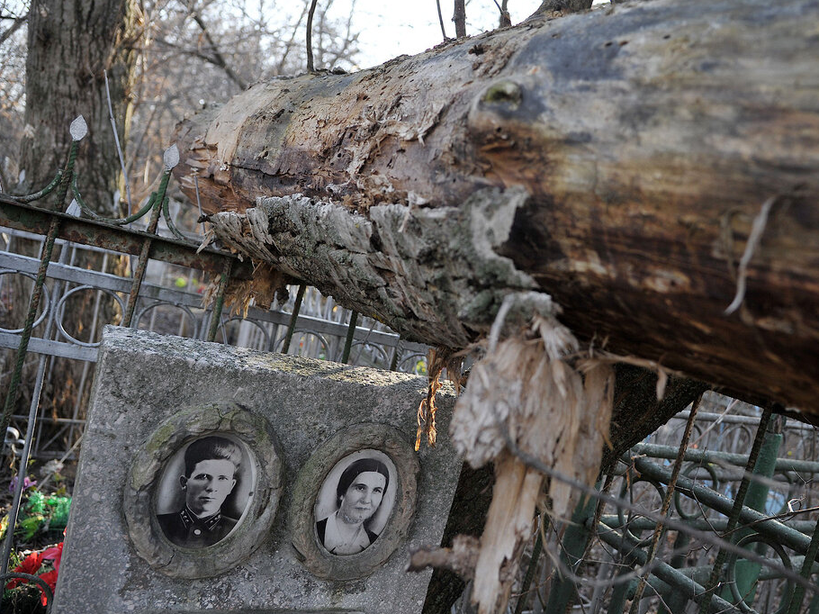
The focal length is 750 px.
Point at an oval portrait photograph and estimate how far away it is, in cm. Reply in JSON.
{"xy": [203, 490], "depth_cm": 68.8}
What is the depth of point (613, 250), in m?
0.492
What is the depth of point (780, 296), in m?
0.424
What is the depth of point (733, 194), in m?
0.426
